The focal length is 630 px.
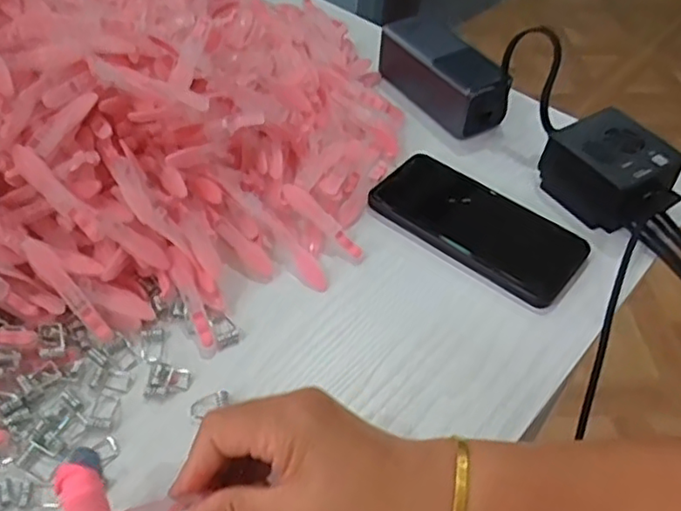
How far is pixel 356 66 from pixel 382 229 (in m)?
0.212

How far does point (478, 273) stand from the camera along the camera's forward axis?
0.455m

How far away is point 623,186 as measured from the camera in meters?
0.455

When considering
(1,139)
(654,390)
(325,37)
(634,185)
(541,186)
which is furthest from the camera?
(654,390)

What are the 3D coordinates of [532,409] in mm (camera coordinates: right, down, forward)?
(116, 93, 384)

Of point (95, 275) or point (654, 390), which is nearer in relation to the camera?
point (95, 275)

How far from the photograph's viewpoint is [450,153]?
0.547 metres

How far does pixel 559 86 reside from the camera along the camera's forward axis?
236.7 cm

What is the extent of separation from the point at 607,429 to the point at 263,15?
1023 millimetres

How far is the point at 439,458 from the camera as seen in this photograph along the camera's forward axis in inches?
11.92

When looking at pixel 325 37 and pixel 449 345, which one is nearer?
pixel 449 345

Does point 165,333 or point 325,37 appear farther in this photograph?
point 325,37

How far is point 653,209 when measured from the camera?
48.8 cm

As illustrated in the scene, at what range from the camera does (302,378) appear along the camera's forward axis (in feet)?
1.290

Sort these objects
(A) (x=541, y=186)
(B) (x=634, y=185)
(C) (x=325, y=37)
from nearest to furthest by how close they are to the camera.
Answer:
(B) (x=634, y=185) < (A) (x=541, y=186) < (C) (x=325, y=37)

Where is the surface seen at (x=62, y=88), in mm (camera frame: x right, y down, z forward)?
(-187, -112, 425)

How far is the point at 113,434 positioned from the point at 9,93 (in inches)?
8.88

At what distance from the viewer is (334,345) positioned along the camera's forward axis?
1.341 ft

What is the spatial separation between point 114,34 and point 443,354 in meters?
0.314

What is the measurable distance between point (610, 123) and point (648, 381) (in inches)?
39.64

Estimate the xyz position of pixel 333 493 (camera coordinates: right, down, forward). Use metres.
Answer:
(-0.003, 0.104, 0.275)

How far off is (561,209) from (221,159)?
0.885ft

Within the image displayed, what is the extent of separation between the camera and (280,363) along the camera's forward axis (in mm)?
399
